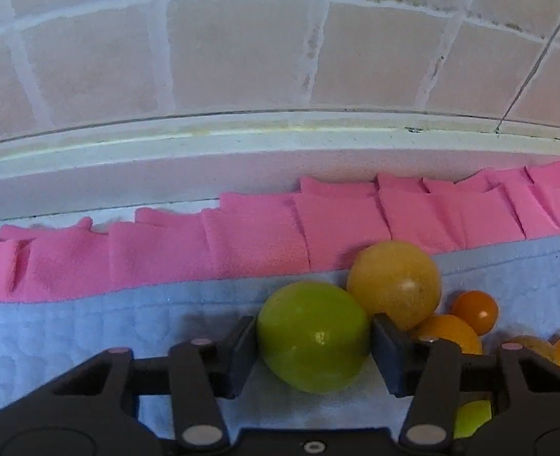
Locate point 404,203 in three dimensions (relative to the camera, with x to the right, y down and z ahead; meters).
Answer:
(0.072, -0.014, 0.214)

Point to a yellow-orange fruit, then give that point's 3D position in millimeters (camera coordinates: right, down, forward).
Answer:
(393, 285), at (48, 25, 156)

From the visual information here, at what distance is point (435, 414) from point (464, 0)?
0.186 metres

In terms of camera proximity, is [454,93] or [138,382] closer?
[138,382]

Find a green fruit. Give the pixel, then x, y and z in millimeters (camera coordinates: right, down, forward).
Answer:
[313,336], at (11, 37, 125)

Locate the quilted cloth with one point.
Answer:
(54, 334)

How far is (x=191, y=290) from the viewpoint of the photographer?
167 mm

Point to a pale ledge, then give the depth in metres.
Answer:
(209, 149), 0.206 metres

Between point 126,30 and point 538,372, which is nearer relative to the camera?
point 538,372

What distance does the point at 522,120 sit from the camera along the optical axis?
23.2cm

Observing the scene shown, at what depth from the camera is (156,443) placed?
0.186 feet

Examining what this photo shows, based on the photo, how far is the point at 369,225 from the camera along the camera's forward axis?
0.684ft

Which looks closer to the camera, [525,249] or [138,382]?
[138,382]

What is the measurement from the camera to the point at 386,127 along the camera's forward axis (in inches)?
8.94

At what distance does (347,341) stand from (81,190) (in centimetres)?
17.4

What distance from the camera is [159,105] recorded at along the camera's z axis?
189mm

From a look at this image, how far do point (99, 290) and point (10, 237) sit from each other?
0.076 metres

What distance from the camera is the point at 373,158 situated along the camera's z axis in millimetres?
228

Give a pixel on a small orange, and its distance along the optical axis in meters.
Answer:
(476, 313), 0.169 meters

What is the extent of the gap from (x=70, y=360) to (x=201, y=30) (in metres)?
0.156

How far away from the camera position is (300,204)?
20.9cm

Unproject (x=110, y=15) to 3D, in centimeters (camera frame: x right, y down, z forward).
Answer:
(-7.7, -9.3, 13.9)
